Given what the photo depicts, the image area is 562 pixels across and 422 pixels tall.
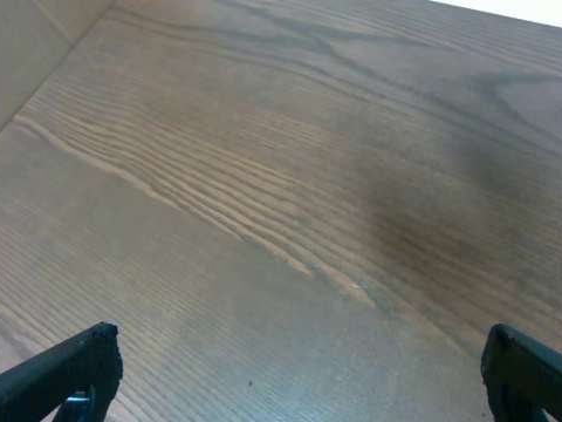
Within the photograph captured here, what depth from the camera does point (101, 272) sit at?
0.39 meters

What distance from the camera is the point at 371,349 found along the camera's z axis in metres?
0.30

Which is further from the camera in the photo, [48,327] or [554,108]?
[48,327]

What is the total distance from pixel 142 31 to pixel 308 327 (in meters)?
0.45

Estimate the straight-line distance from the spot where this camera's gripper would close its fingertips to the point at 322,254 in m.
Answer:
0.25

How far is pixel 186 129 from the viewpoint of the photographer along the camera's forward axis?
43.4 centimetres

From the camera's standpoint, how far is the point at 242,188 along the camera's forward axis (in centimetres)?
38.8

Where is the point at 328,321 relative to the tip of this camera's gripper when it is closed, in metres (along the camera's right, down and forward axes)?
(0.038, 0.059, 0.225)

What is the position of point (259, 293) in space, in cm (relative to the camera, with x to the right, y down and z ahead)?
(-1.9, 7.4, 34.2)

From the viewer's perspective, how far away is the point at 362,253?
33.6 centimetres

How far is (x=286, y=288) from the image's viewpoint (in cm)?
33.8

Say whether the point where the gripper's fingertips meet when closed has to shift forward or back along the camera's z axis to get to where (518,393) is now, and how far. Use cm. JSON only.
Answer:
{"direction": "back", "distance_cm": 2.0}

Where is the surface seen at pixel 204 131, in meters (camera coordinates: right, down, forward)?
(-0.085, -0.088, 0.428)

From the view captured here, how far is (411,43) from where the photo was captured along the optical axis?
0.41 m

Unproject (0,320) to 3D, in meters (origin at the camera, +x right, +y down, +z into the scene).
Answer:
(-0.282, 0.110, 0.389)

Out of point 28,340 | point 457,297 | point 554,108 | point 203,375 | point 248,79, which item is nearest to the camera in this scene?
point 457,297

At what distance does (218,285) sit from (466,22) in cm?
38.4

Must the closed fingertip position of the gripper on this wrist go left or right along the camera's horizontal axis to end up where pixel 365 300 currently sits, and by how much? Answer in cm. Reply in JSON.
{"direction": "right", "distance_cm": 6.9}

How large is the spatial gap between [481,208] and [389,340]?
5.59 inches

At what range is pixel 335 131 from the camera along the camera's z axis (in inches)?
15.37

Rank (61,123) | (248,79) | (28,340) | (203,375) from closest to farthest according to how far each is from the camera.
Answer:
(203,375)
(28,340)
(248,79)
(61,123)

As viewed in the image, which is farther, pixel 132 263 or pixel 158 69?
pixel 158 69

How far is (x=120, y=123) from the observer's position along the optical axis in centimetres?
45.9

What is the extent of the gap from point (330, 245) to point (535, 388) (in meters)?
0.28

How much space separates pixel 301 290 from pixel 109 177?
25.4 centimetres

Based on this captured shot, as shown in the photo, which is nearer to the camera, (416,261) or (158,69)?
(416,261)

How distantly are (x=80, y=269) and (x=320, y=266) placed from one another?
245 mm
